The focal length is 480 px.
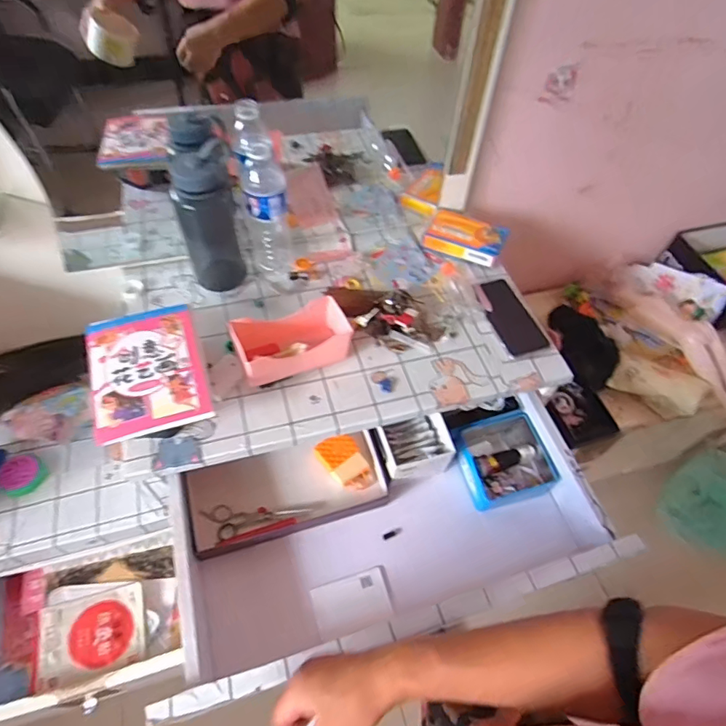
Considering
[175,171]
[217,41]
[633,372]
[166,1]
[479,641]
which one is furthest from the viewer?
[166,1]

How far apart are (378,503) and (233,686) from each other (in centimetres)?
29.4

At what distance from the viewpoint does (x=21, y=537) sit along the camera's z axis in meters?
0.729

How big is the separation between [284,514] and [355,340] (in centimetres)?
28.0

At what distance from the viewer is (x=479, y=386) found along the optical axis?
2.367 ft

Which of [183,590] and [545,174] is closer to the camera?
[183,590]

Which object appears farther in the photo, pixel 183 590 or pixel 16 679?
pixel 16 679

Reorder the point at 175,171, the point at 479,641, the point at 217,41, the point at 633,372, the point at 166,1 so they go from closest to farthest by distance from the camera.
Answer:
the point at 479,641
the point at 175,171
the point at 633,372
the point at 217,41
the point at 166,1

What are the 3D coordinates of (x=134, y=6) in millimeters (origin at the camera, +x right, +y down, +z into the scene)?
(-667, -1041, 1415)

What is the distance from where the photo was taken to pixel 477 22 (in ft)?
2.271

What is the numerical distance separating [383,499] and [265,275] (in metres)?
0.418

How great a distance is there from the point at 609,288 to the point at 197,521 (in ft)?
3.645

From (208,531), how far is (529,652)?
485 mm

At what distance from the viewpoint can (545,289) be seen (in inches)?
53.00

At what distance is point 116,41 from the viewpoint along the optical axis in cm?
121.0

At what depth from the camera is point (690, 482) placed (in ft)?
4.711

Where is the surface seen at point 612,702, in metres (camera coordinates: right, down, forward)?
(0.166, 0.226, 0.322)

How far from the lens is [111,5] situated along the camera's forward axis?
1.392 m

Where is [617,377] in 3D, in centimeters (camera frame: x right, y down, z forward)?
(57.8, 3.2, 109.7)

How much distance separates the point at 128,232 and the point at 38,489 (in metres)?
0.469

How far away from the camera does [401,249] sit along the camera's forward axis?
35.66 inches

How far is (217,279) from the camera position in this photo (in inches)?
31.38

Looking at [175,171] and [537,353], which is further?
[537,353]
